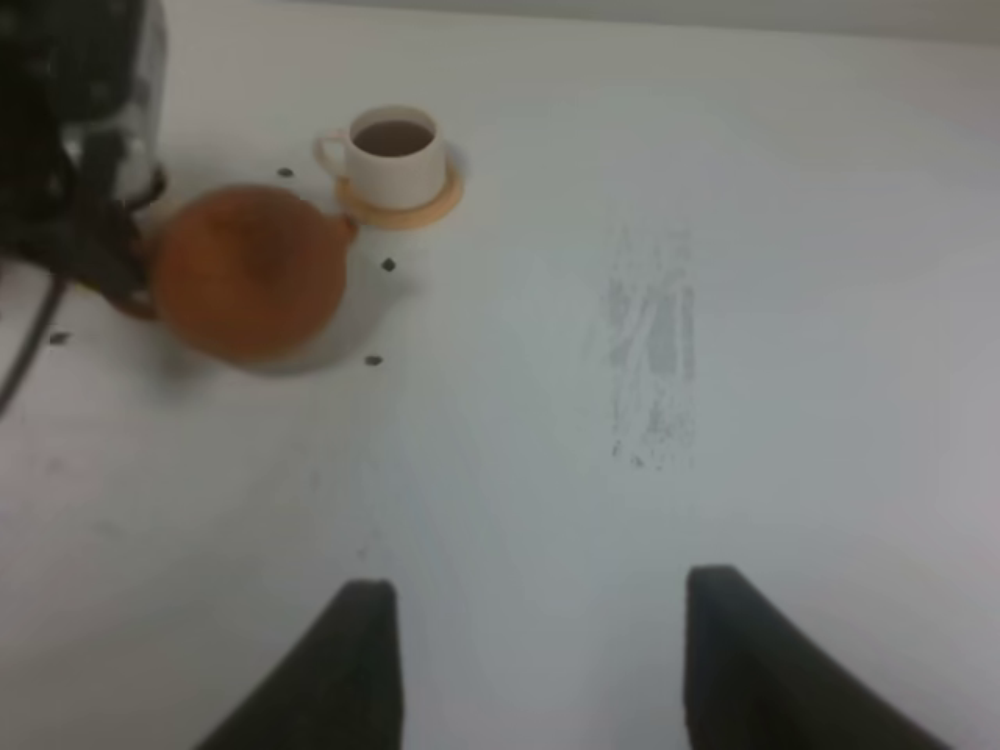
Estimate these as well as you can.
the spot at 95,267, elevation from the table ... 0.089 metres
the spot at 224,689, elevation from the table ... 0.000 metres
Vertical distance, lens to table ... 0.328 metres
